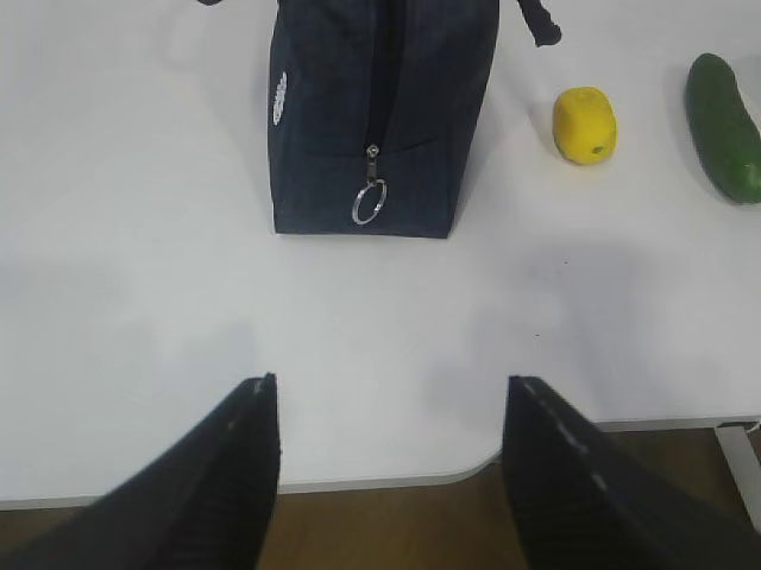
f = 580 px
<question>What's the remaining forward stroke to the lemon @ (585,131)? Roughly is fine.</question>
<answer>37 cm</answer>
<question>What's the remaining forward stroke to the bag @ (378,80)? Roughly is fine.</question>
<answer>22 cm</answer>
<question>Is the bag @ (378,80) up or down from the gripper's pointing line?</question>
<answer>Up</answer>
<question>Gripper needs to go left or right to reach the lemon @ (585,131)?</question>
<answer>Right</answer>
